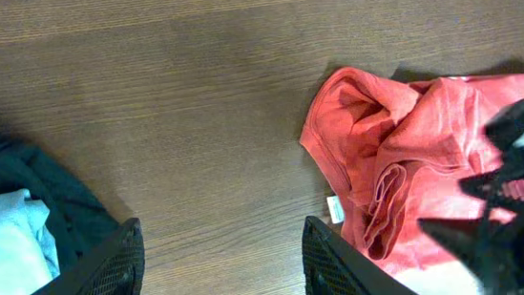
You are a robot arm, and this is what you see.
1. Hit the folded T-shirt seen at 415,151 sideways toward the farthest side edge of the frame. Which way is that, left or right?
left
2. Would the centre of the photo get closer to the dark garment seen at 24,176 if the dark garment seen at 24,176 were nudged slightly rightward?
yes
